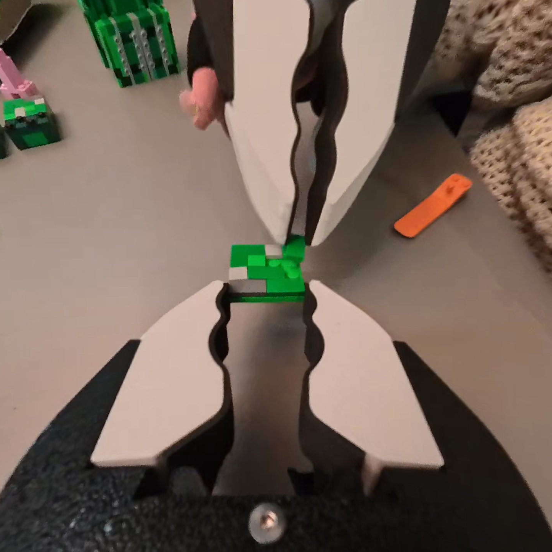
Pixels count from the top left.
how far away is the point at (10, 448) from the camera in this shot
5.2 inches
how far away is the point at (480, 193) from the camera in this shot
9.8 inches
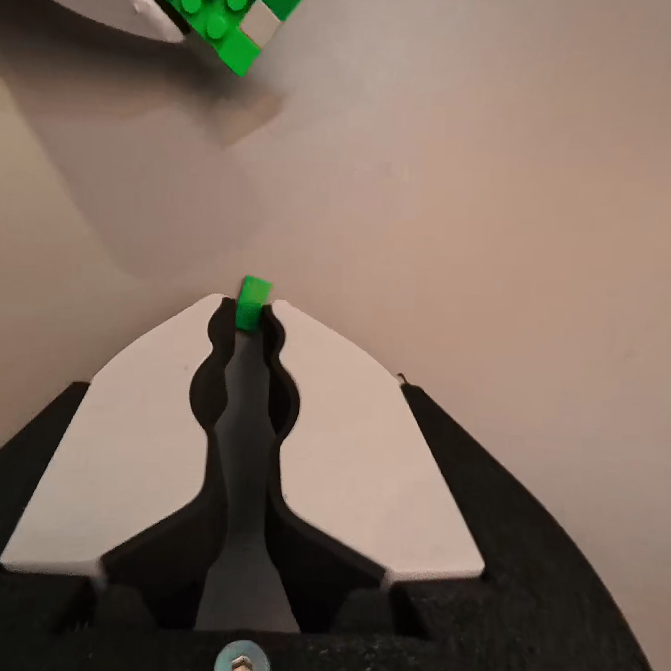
how far away is the point at (579, 664) from the camera in this shot
2.4 inches
how far away is the point at (125, 461) from the camera in this shot
2.8 inches
